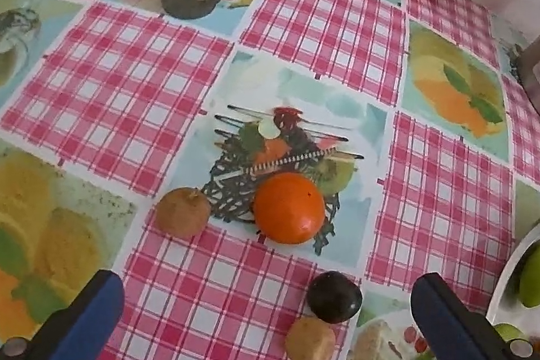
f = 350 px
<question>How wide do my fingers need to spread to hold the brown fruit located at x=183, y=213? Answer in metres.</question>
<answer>0.026 metres</answer>
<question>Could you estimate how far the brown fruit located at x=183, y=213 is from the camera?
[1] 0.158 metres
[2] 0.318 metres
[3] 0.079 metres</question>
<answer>1</answer>
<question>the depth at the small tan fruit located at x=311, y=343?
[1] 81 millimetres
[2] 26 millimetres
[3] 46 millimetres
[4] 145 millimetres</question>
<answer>4</answer>
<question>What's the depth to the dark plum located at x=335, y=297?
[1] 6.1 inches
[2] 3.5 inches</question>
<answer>1</answer>
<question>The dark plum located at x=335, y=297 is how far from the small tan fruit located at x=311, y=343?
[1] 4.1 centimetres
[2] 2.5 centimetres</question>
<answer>2</answer>
